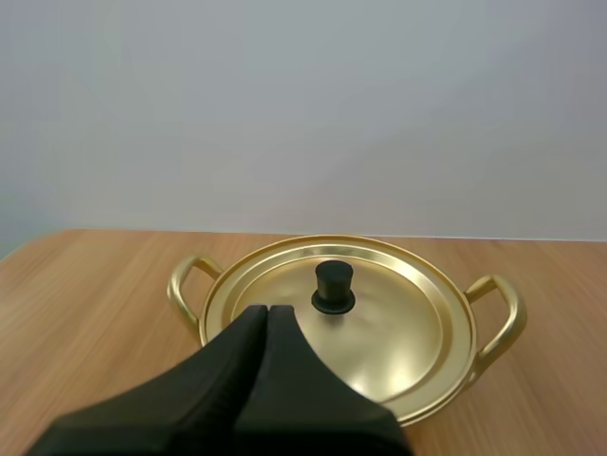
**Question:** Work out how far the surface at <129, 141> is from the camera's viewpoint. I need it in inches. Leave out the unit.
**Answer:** 15.2

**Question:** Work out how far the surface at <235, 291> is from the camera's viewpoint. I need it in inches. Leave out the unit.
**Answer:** 9.6

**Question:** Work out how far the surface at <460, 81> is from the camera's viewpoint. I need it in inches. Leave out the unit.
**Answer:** 13.7

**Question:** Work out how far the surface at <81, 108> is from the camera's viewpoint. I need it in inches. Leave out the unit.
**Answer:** 14.6

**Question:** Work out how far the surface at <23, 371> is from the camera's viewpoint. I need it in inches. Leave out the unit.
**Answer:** 10.6

